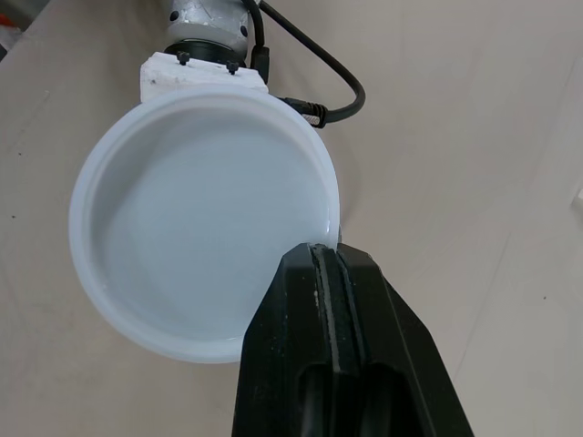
Depth of the spot at pixel <92, 210> from the viewer? Answer: Roughly 8.3 centimetres from the viewpoint.
Depth of the spot at pixel <54, 366> from the viewer? Answer: Roughly 20.0 centimetres from the viewpoint.
Depth of the spot at pixel <9, 208> from the viewer? Answer: Roughly 19.9 centimetres from the viewpoint.
Depth of the spot at pixel <127, 128> from the viewer? Answer: Roughly 8.2 centimetres from the viewpoint.
Depth of the spot at pixel <165, 346> from the viewer? Answer: Roughly 8.9 centimetres from the viewpoint.
Depth of the spot at pixel <510, 221> from the viewer? Answer: Roughly 32.7 centimetres from the viewpoint.
